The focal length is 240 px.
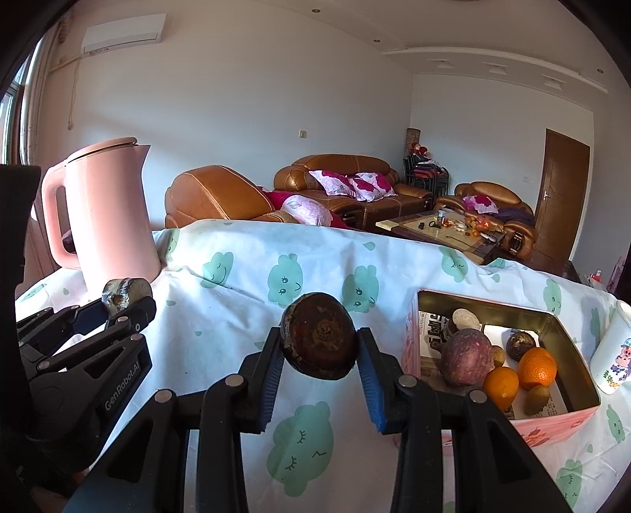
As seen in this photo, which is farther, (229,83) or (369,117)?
(369,117)

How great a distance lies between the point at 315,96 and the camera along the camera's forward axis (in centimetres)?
237.5

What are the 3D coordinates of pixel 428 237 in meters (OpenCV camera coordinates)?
(0.720, -0.227, 1.466)

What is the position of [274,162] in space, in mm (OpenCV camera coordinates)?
(-484, -1199, 2445)

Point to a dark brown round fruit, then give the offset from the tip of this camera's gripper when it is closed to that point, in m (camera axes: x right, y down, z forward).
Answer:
(320, 341), offset (0.000, -0.005, -0.024)

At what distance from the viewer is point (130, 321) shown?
10.7 cm

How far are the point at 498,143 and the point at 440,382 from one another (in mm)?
4445

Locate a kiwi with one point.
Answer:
(537, 399)

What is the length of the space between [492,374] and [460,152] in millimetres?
4469

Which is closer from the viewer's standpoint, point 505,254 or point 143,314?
point 143,314

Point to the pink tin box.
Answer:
[552,426]

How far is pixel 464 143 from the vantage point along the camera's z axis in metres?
3.182

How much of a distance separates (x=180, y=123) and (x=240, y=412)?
2.368 m

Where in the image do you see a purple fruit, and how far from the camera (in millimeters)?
[467, 357], 155 millimeters

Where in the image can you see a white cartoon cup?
[615,351]

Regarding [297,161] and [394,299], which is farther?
[297,161]

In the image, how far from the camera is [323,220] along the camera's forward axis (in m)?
1.340

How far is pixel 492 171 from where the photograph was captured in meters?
3.001

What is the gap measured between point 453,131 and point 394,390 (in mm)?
4672

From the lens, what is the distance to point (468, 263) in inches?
10.36

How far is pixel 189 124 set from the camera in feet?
5.417

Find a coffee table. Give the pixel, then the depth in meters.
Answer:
(445, 232), 1.580 meters

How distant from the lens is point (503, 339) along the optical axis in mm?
215
